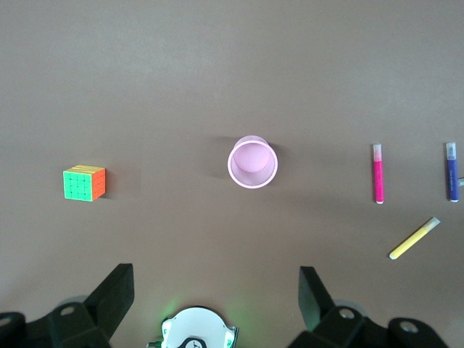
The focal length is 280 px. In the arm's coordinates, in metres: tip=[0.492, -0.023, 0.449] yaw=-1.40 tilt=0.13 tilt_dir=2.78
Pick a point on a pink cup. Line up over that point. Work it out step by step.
Pink cup: at (251, 164)
Spot straight below the gripper: (242, 164)
Offset right in the image ≈ 0.020 m
Offset up in the image ≈ 0.000 m
Image right, in the arm's axes = (cos(yaw), sin(yaw)) = (cos(-1.40), sin(-1.40)) = (0.170, -0.985)
Image up, in the arm's axes = (-sin(yaw), cos(yaw)) = (0.985, 0.170)
Move = offset right * image right + offset up * image up = 0.020 * (0.170, -0.985) + 0.000 * (0.985, 0.170) = (0.003, -0.020) m
New position = tip + move = (0.492, -0.023) + (0.003, -0.020) = (0.495, -0.043) m
Distance to move = sqrt(0.003^2 + (-0.020)^2) = 0.02022 m
Lined up before moving (within 0.02 m)? 0.02022 >= 0.02, so no
